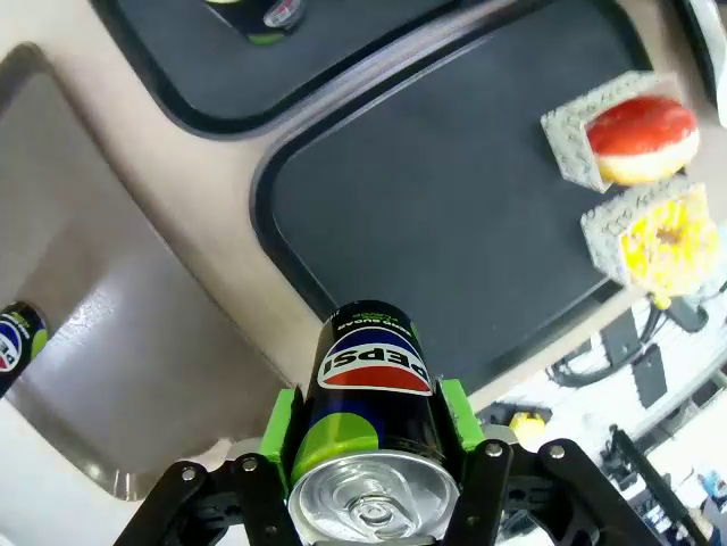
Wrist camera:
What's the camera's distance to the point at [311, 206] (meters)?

0.283m.

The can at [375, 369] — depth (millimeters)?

136mm.

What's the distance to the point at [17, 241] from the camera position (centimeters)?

26.0cm.

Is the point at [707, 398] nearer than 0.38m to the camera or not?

No.

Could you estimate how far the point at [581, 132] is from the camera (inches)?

9.0in.

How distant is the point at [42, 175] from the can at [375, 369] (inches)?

11.7in.

